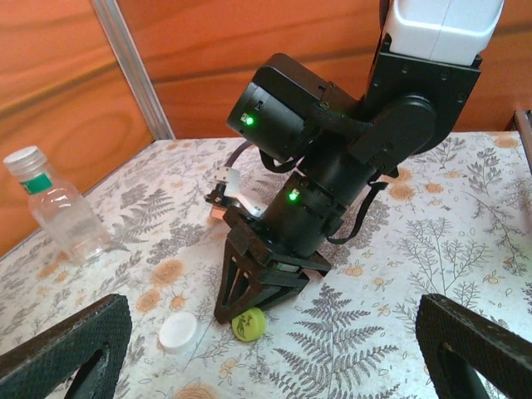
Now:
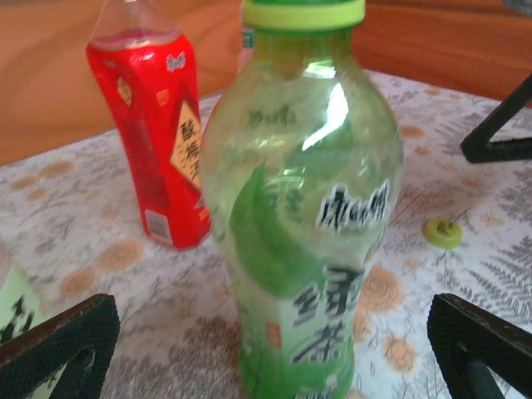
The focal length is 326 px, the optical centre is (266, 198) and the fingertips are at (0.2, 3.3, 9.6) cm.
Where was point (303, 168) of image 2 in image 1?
out of view
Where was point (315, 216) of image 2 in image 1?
out of view
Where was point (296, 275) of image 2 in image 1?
out of view
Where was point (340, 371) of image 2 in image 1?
out of view
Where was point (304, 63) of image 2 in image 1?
out of view
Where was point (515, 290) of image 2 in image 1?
[315, 353]
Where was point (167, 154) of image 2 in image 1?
out of view
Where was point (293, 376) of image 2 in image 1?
out of view
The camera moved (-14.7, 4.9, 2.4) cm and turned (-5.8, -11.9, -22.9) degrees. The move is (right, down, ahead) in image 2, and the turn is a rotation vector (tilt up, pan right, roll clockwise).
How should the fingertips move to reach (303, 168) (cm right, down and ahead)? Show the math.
Match in image 1: out of view, so can't triangulate
Depth by eye ~ 8.7 cm
Right of the camera = (x - centre x) * depth / focal length = (303 - 266) * 8.7 / 326 = 1.0 cm
Down from the camera = (y - centre y) * depth / focal length = (168 - 198) * 8.7 / 326 = -0.8 cm
From the fingertips = (right, down, depth) - fingertips = (1.0, -0.8, 8.7) - (0.2, 3.3, 9.6) = (0.8, -4.1, -0.9) cm
Between the fingers? no
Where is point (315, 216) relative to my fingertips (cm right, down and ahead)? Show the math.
Match in image 1: out of view, so can't triangulate
Depth by eye ~ 9.1 cm
Right of the camera = (x - centre x) * depth / focal length = (315 - 266) * 9.1 / 326 = 1.4 cm
Down from the camera = (y - centre y) * depth / focal length = (216 - 198) * 9.1 / 326 = 0.5 cm
From the fingertips = (right, down, depth) - fingertips = (1.4, 0.5, 9.1) - (0.2, 3.3, 9.6) = (1.2, -2.8, -0.5) cm
Between the fingers? no
